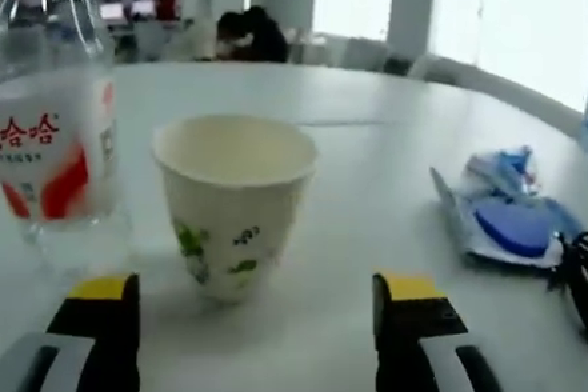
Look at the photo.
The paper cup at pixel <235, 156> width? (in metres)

about 0.054 metres

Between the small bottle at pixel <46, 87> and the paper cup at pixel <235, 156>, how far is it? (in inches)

about 3.6 inches

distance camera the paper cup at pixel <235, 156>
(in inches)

about 5.4 inches

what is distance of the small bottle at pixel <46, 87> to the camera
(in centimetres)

about 6.9 centimetres

